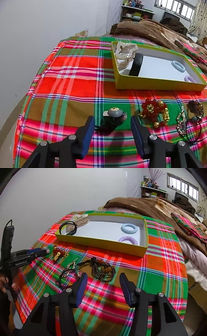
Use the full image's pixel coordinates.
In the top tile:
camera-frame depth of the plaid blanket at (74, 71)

20.6cm.

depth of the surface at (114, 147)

11.0cm.

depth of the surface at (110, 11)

142.9cm.

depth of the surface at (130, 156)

10.1cm.

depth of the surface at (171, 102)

16.2cm.

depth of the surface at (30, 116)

12.5cm.

